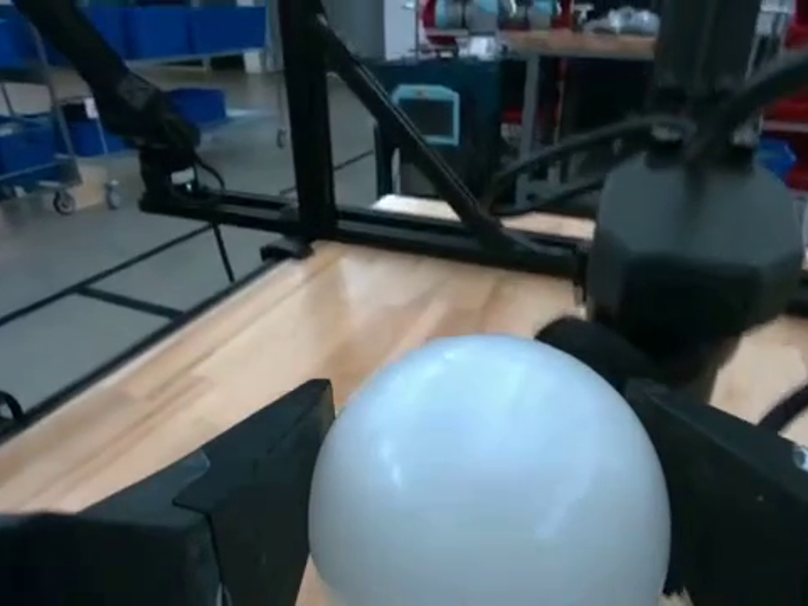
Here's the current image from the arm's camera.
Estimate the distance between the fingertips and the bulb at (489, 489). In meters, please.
0.035 m.
